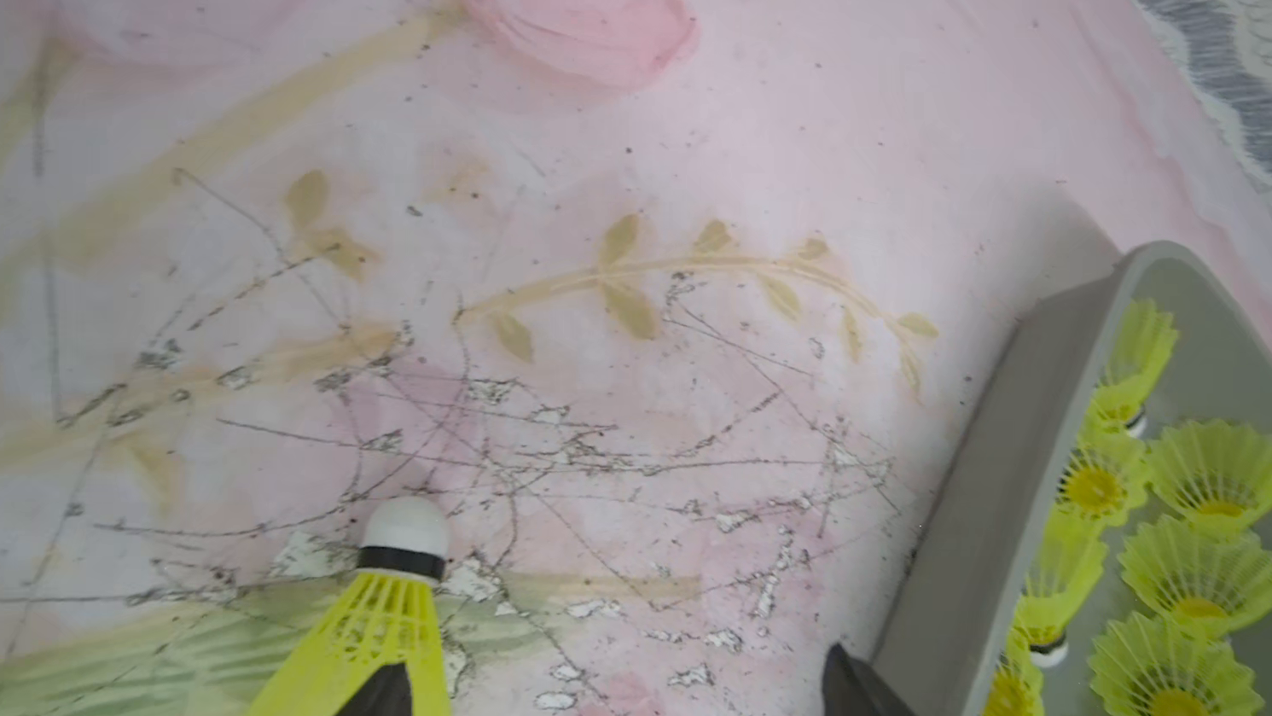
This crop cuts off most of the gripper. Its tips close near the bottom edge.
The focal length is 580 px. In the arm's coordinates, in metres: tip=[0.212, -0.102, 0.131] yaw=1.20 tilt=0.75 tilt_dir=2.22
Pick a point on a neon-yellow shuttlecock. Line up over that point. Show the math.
Neon-yellow shuttlecock: at (1215, 583)
Spot straight below the gripper: (470, 576)
Offset right in the image: about 0.404 m
Offset up in the image: about -0.029 m
Image right, in the arm's axes = (cos(yaw), sin(yaw)) = (cos(1.20), sin(1.20)) = (0.362, 0.932)
Image up, in the arm's axes = (-sin(yaw), cos(yaw)) = (-0.932, 0.362)
Move = offset right * image right + offset up * image up = 0.404 * (0.362, 0.932) + (-0.029) * (-0.932, 0.362) = (0.173, 0.366) m
Goal = tip + move = (0.212, -0.102) + (0.173, 0.366) = (0.385, 0.264) m
Length of the move = sqrt(0.173^2 + 0.366^2) = 0.405 m
Lined up before the move (within 0.02 m)? 0.405 >= 0.02, so no
